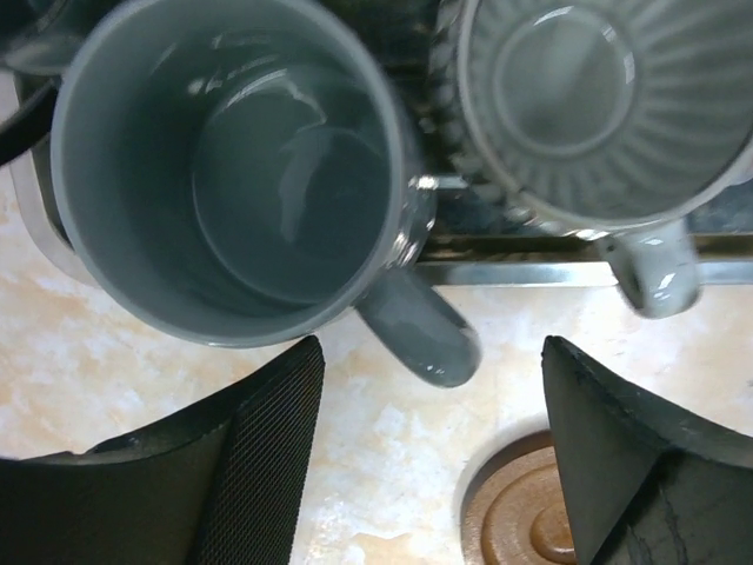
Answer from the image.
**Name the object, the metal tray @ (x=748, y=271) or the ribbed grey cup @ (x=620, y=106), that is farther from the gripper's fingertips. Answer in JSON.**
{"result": "metal tray"}

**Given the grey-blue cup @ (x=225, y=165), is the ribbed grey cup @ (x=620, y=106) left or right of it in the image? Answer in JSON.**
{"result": "right"}

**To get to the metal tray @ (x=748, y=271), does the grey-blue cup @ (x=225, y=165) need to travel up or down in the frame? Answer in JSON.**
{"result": "down"}

